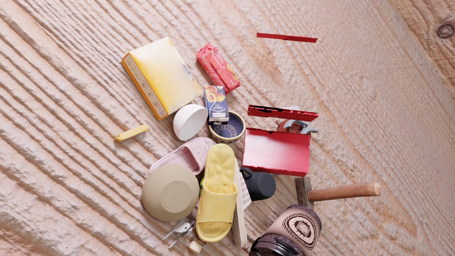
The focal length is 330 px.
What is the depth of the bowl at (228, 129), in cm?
101.2
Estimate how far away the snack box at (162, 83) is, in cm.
91.8
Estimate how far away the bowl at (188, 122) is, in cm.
92.4
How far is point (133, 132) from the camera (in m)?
0.836
